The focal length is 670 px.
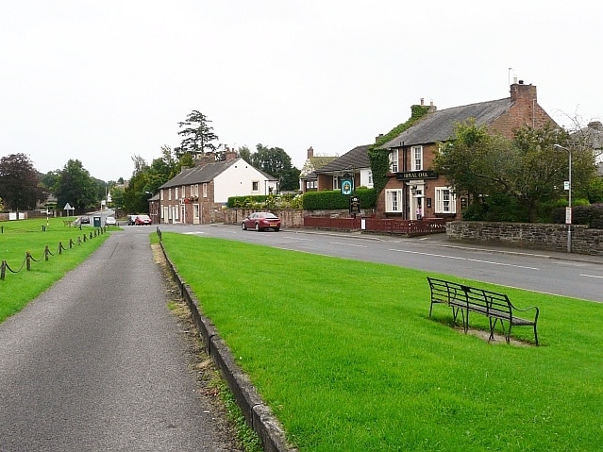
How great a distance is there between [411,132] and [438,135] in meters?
4.35

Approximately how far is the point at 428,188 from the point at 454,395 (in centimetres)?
4414

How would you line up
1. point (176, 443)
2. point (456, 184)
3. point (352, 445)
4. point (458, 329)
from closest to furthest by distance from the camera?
point (352, 445), point (176, 443), point (458, 329), point (456, 184)

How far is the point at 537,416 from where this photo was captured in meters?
5.81

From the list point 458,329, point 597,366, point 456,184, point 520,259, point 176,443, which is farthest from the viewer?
point 456,184

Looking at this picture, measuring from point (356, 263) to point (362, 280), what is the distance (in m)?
5.92

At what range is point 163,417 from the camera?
6.68 metres

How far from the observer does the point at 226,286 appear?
1533 cm

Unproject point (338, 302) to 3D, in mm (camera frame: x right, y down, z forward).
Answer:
(756, 1570, 13805)

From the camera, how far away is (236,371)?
7.36 meters

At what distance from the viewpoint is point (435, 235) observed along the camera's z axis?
4341 centimetres

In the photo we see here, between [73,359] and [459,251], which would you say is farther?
[459,251]

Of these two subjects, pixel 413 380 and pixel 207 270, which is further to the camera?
pixel 207 270

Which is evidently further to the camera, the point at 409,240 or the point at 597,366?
the point at 409,240

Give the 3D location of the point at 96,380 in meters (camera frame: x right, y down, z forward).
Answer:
(-2.47, 1.87, 8.11)

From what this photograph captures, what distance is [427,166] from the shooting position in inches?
1933

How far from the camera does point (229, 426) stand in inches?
250

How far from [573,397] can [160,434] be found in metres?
4.00

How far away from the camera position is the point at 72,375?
27.6 ft

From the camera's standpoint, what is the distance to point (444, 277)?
21.2m

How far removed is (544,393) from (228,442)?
316cm

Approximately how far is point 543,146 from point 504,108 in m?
13.3

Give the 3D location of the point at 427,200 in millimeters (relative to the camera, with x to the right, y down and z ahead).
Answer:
(9328, -1879, 49600)
